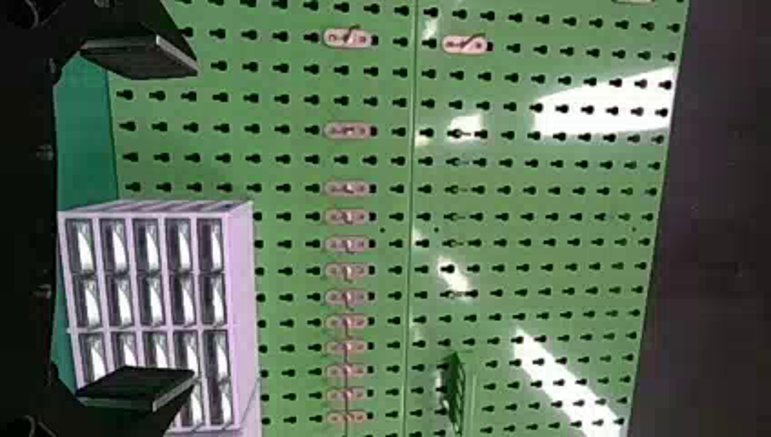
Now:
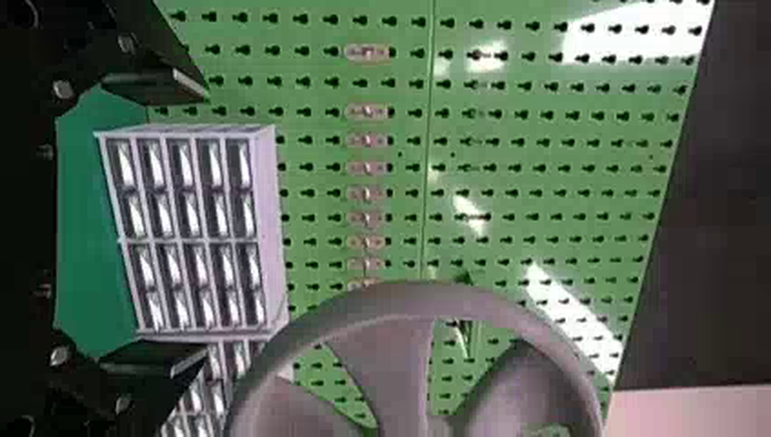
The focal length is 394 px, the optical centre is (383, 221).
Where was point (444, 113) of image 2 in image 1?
[427, 190]
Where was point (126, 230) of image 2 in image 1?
[78, 318]
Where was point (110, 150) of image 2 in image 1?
[68, 231]
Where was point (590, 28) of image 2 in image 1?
[564, 109]
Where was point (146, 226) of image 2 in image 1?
[102, 314]
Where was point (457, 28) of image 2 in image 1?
[437, 108]
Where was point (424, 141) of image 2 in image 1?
[407, 216]
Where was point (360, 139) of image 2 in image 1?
[342, 215]
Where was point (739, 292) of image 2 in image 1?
[736, 366]
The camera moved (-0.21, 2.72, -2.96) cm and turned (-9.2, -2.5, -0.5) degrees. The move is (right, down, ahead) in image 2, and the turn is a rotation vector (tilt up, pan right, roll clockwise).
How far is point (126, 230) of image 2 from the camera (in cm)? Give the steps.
In image 1: (78, 318)
Lens distortion: small
Without the rotation = (78, 318) rotated by (9.2, 2.5, 0.5) degrees = (111, 249)
Disparity in y = 249 - 230 = 19 px
Pixels from centre = 249 - 221 = 28 px
Depth = (focal length * move down - pixels from centre * move ahead) / disparity = (394 * 2.72 - 28 * (-2.96)) / 19 = (1071.68 - (-82.88)) / 19 = 1154.56 / 19 = 60.8 cm
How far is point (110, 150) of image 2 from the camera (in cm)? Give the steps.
In image 1: (68, 231)
Lens distortion: small
Without the rotation = (68, 231) rotated by (9.2, 2.5, 0.5) degrees = (93, 165)
Disparity in x = 93 - 110 = -17 px
Pixels from centre = 93 - 383 = -290 px
Depth = (focal length * move right - pixels from centre * move ahead) / disparity = (394 * (-0.21) - (-290) * (-2.96)) / (-17) = (-82.74 - 858.4) / (-17) = -941.14 / (-17) = 55.4 cm
